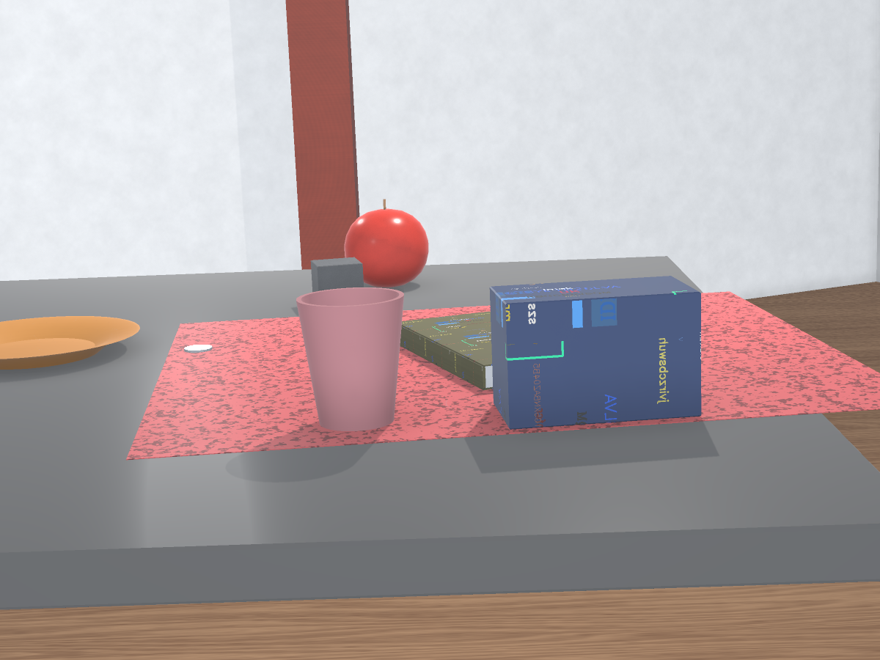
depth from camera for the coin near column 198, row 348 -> 113.1 centimetres
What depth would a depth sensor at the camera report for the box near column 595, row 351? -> 86.1 centimetres
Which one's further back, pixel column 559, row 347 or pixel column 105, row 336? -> pixel column 105, row 336
